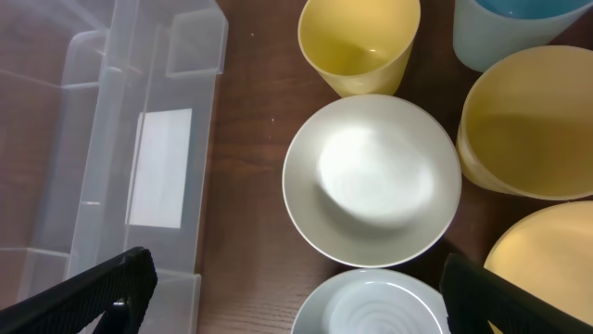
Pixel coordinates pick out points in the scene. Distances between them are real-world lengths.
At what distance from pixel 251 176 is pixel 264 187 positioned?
18 mm

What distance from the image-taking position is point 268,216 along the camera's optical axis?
0.273 meters

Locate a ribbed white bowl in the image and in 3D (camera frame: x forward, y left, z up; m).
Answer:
(371,311), at (0.229, -0.059, -0.111)

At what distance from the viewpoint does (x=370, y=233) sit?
9.36 inches

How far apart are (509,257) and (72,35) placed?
1.788 feet

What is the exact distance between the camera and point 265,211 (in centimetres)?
27.5

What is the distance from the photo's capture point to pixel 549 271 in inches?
7.80

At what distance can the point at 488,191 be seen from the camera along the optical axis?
0.218m

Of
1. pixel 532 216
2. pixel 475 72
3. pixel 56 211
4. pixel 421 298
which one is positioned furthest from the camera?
pixel 56 211

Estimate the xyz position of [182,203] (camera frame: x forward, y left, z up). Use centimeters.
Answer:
(30.3, 11.3, -3.8)

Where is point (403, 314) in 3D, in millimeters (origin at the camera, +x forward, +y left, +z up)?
(222, -81, -111)

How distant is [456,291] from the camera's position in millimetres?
87

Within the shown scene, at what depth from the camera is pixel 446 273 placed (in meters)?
0.094

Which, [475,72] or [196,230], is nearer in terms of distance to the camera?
[475,72]

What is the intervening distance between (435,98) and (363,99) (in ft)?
0.232

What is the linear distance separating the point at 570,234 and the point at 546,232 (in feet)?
0.042

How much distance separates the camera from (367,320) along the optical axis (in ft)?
0.752

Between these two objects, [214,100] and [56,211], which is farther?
[56,211]
